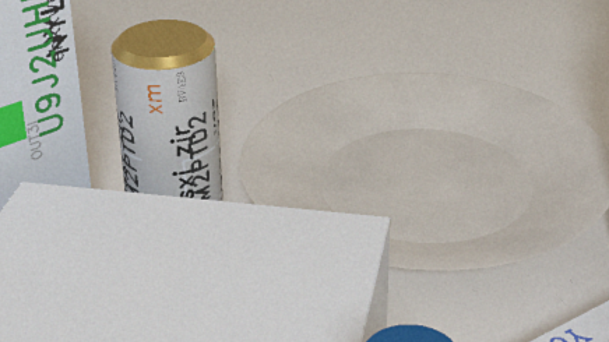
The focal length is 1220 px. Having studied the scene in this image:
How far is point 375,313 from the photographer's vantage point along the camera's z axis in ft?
1.831

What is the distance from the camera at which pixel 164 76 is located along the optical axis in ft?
2.002

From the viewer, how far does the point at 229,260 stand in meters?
0.562

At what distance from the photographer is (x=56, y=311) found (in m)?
0.531

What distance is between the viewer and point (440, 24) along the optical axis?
952mm

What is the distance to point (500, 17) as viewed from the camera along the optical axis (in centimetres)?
96.3

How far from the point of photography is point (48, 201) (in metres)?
0.604

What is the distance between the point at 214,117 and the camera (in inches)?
25.33

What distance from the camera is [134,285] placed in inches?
21.52
